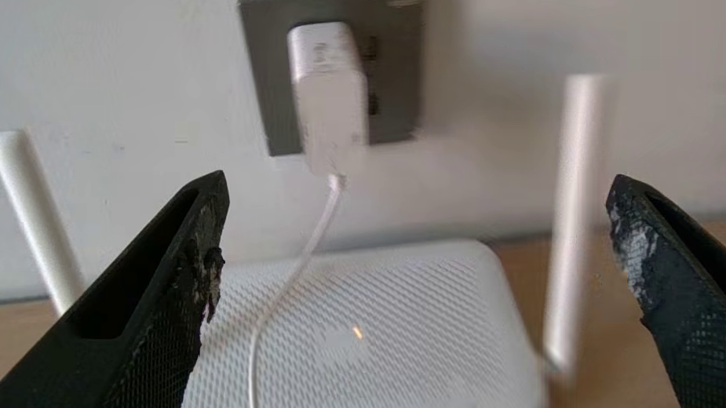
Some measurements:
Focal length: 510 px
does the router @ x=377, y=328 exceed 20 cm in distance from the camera Yes.
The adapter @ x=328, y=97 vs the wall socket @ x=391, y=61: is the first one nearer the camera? Yes.
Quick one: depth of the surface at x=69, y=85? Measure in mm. Estimated at 253 mm.
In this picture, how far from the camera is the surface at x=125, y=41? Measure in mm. About 243 mm.
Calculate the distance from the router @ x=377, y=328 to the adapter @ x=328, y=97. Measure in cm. ~14.2 cm
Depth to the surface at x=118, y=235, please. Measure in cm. Around 31.9 cm.
